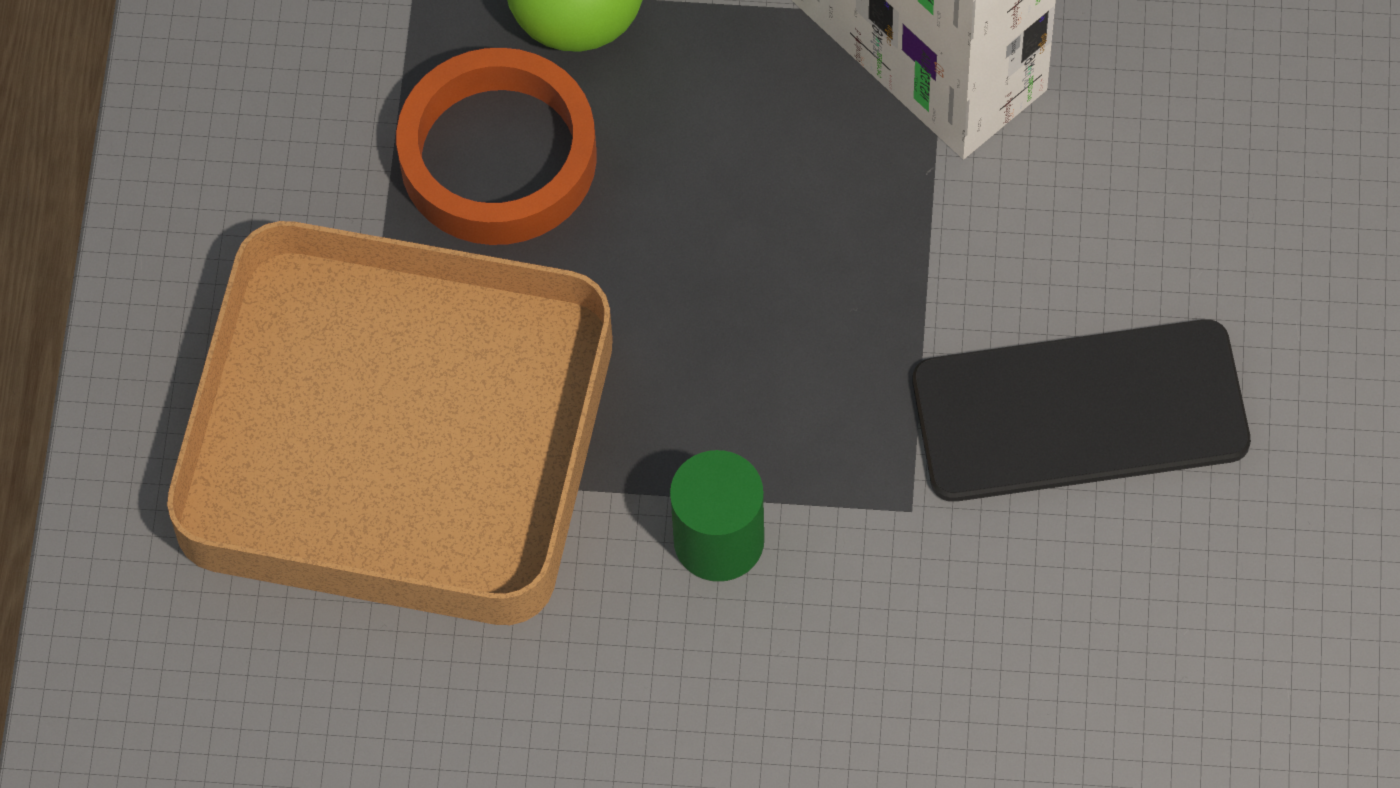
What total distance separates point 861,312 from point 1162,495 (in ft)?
0.56

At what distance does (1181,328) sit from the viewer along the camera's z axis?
2.19m

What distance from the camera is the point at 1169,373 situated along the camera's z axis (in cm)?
217.7

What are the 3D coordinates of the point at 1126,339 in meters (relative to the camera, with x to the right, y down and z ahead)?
(0.204, -0.026, 2.186)

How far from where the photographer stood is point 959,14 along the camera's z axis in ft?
6.96

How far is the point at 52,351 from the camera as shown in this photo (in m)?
3.18

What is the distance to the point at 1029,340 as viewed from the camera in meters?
2.20

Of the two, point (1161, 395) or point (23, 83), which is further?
point (23, 83)

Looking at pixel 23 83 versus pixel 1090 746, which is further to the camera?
pixel 23 83

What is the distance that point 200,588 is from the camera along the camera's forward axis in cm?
215.1

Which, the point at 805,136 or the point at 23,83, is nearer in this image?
the point at 805,136

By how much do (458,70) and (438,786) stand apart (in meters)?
0.36

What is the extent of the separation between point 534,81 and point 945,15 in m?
0.23

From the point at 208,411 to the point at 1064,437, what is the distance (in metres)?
0.41

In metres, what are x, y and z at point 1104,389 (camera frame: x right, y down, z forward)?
(0.193, -0.002, 2.175)

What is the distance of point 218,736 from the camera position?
211.9cm

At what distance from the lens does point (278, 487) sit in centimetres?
216.8
